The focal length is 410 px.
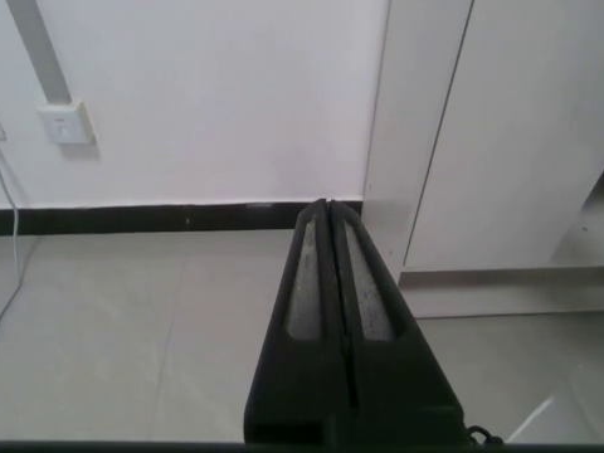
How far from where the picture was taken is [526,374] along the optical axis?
2.466 ft

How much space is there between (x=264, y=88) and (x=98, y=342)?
575 mm

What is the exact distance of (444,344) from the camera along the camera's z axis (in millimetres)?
787

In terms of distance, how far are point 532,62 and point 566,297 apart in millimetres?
579

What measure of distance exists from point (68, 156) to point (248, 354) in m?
0.545

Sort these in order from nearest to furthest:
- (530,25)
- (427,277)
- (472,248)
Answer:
(530,25)
(472,248)
(427,277)

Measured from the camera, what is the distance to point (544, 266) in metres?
0.735

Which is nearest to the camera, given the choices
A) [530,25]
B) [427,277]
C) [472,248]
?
[530,25]

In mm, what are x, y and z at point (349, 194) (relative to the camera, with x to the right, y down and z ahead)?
(106, -74, 945)

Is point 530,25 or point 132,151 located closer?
point 530,25

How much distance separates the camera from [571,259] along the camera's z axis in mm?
753

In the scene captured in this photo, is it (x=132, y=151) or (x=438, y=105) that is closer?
(x=438, y=105)

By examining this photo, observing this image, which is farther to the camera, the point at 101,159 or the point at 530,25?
the point at 101,159

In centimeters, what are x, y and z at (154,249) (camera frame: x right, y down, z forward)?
(-33.6, 5.2, 91.3)

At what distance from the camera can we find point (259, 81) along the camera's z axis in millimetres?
771

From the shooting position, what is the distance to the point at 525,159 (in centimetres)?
57.7

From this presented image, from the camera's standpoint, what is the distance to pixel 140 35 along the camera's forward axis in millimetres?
705

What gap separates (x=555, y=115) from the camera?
0.536m

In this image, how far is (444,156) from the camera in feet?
1.833

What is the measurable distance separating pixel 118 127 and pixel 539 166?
0.743 metres

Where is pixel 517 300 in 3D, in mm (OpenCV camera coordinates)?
(443, 152, 844)

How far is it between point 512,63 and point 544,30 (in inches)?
1.71

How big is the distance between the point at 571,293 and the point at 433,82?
1.997 ft
